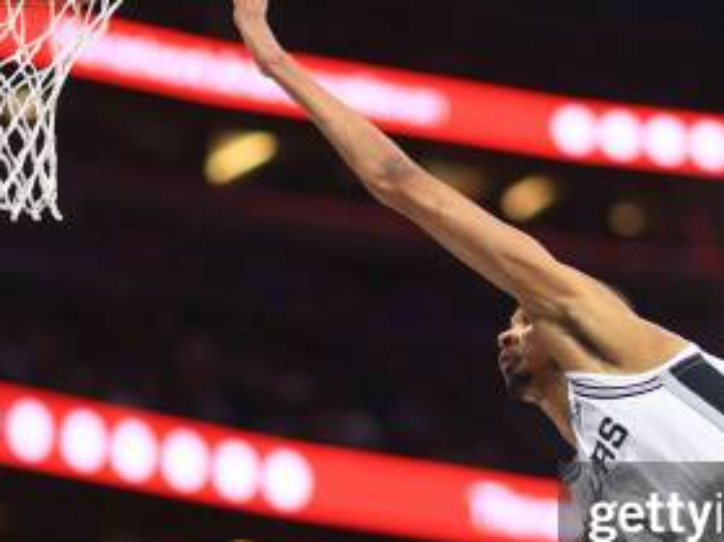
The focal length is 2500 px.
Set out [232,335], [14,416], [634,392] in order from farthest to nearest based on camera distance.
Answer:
[232,335]
[14,416]
[634,392]

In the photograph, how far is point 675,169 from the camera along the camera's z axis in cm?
2603

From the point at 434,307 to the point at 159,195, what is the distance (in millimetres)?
3813

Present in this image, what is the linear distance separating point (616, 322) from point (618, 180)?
24.9 m

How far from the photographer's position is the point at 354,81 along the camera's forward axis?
2546 cm

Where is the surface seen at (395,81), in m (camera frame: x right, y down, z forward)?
(0.35, -1.96, 25.90)

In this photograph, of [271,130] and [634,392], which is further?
[271,130]

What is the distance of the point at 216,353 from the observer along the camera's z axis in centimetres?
2698

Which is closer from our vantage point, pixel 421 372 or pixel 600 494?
pixel 600 494

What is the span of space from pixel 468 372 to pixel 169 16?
5.95m

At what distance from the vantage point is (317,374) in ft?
90.6

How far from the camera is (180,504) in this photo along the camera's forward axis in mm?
27152

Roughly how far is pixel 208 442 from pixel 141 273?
3.96 metres

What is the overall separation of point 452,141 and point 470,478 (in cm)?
365

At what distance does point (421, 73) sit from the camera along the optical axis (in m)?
27.5

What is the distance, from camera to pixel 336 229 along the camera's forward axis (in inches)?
1127

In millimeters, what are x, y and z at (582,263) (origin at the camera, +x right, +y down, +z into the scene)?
(2557, -91, 28955)

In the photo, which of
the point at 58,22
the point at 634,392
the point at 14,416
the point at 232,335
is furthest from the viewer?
the point at 232,335

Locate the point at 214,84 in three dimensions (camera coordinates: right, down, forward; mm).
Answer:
(-1469, -1856, 24970)

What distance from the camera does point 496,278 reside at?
5611mm

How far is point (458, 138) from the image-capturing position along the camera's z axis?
26153 millimetres

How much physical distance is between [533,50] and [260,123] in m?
3.19

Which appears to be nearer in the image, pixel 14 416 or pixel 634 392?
pixel 634 392
